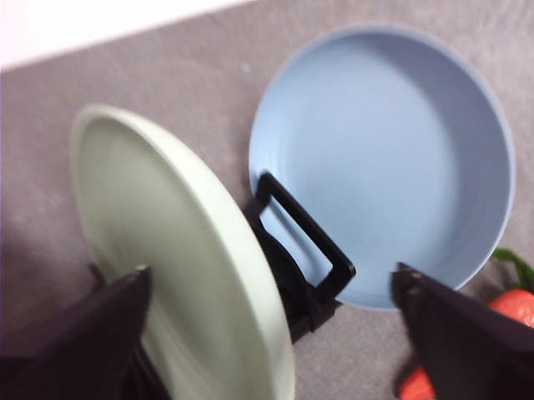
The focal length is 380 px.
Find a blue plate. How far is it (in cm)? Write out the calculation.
Position in the image: (392, 159)
Edge pixels: (300, 51), (476, 274)
Size in the image = √((476 - 300)² + (274 - 51)²) = 284 px
Actual size ≈ 19.8 cm
Depth = focal length × actual size / size in the image = 380 × 19.8 / 284 = 26.5 cm
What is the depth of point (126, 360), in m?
0.064
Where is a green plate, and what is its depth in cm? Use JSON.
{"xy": [179, 251], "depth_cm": 18.4}
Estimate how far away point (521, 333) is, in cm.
6.8
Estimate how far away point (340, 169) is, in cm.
30.8
